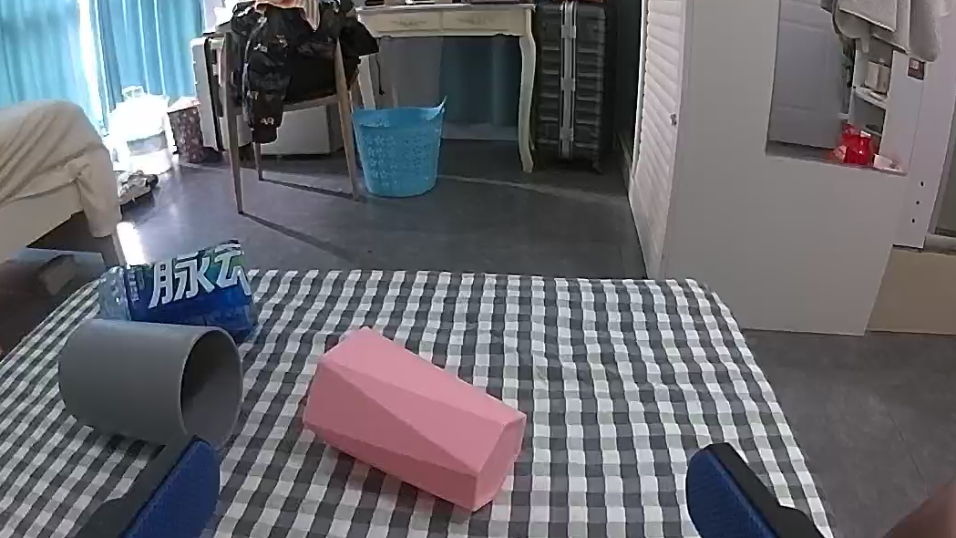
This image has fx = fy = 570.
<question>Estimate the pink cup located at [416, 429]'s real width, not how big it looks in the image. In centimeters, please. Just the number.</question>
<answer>6</answer>
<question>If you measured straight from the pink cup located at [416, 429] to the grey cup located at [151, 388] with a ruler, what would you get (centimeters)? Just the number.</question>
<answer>14</answer>
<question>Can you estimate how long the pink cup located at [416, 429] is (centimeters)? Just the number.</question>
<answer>11</answer>
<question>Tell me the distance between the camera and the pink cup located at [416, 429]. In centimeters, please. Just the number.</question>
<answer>25</answer>
